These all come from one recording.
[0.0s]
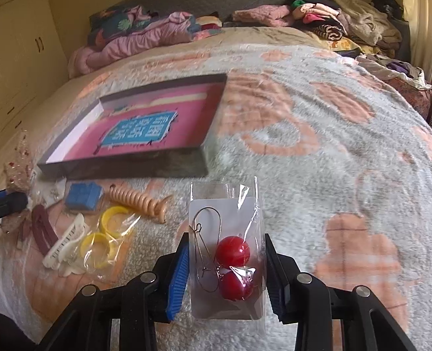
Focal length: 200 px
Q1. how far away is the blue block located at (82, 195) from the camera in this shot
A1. 190 mm

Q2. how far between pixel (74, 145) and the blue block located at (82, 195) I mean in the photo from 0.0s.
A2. 210 mm

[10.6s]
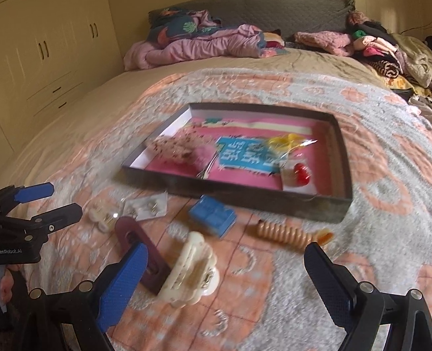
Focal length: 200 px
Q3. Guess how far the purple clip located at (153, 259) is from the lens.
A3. 189 mm

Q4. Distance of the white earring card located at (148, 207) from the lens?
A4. 242 mm

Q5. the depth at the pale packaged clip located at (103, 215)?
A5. 256 mm

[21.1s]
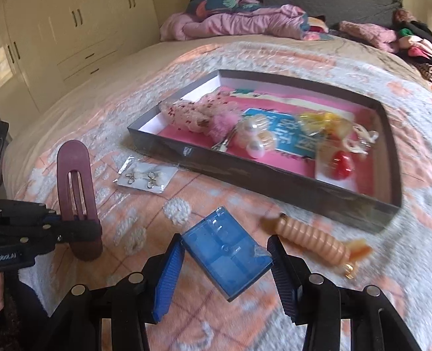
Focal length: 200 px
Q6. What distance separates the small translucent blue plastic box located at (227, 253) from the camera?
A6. 93 mm

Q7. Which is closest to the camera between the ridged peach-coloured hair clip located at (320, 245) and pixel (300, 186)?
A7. the ridged peach-coloured hair clip located at (320, 245)

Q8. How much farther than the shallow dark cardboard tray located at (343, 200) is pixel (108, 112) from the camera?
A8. 277 mm

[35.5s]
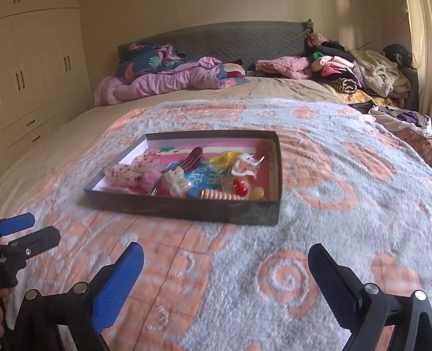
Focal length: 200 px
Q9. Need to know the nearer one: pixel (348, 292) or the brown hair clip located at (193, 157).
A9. pixel (348, 292)

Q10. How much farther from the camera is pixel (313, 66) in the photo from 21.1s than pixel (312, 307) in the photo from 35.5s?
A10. 313 mm

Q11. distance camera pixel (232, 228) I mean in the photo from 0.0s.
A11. 110 mm

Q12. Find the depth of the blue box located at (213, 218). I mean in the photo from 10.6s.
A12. 199 mm

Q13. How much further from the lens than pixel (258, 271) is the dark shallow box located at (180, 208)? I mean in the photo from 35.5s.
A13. 63 mm

